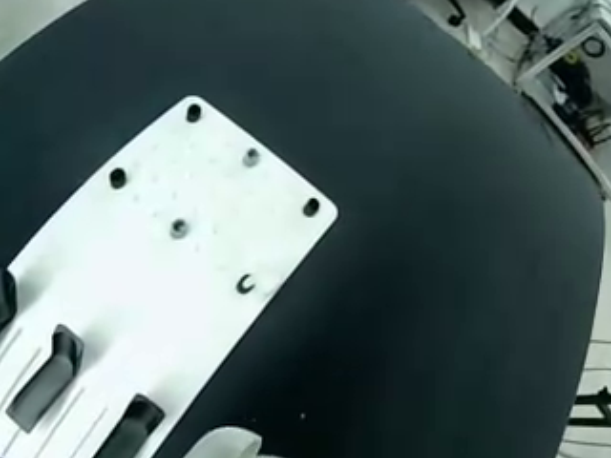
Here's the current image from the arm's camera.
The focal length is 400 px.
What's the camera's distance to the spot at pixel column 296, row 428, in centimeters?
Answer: The camera is 25.7 cm from the spot at pixel column 296, row 428.
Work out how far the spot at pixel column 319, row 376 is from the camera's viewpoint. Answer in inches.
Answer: About 10.9 in.
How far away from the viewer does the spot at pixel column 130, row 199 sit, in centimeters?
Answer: About 26.9 cm.
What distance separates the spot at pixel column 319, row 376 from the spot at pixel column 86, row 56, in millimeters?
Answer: 350 mm or so.
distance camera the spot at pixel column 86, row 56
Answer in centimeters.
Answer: Its depth is about 31.3 cm.
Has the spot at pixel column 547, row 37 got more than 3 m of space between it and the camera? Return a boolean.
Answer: False
